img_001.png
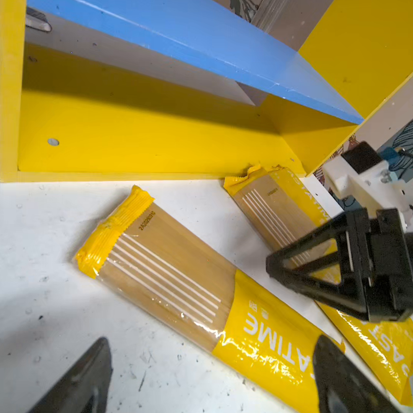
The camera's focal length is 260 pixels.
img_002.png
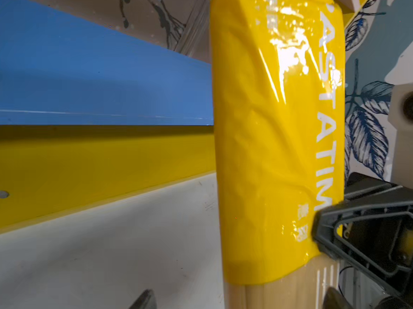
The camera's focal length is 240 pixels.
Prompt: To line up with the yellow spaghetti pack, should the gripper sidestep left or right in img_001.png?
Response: Left.

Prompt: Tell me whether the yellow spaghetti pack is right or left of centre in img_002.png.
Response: Right.

